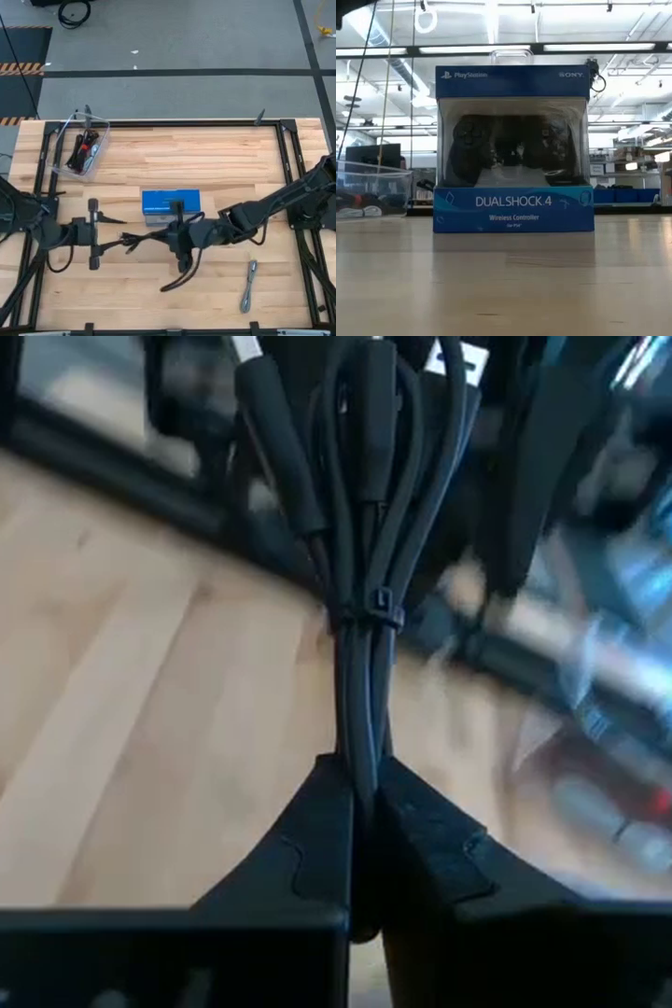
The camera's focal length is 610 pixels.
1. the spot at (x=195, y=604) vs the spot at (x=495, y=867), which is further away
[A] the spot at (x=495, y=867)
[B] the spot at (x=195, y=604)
B
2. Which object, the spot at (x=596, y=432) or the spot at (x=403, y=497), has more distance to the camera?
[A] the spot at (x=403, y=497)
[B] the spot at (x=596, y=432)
B
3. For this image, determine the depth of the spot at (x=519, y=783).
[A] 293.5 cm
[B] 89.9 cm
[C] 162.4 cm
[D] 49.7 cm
D
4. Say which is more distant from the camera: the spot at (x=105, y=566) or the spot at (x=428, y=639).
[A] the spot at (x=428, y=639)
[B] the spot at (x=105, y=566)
A
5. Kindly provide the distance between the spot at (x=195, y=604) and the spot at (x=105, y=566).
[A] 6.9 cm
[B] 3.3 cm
A
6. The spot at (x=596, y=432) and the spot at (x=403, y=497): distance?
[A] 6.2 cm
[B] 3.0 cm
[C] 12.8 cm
C
